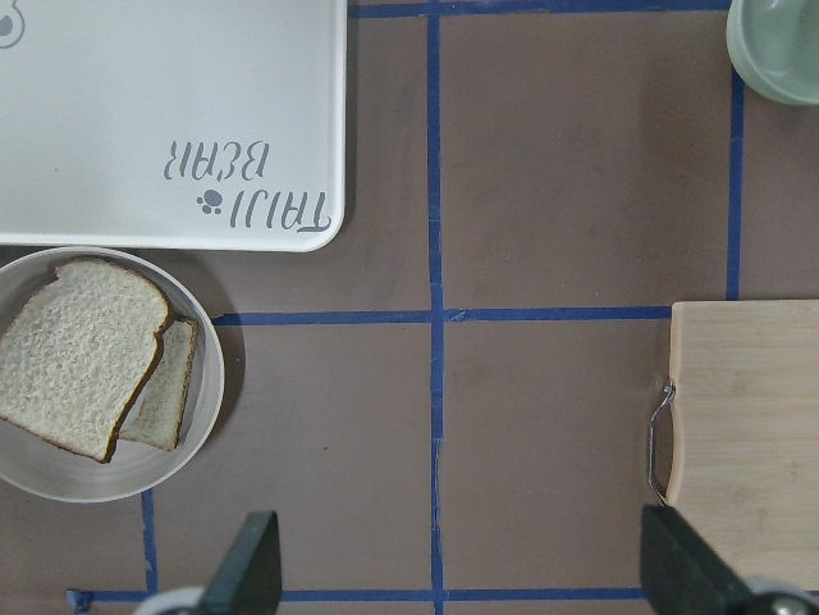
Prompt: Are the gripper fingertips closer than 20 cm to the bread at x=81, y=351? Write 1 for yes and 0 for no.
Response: 0

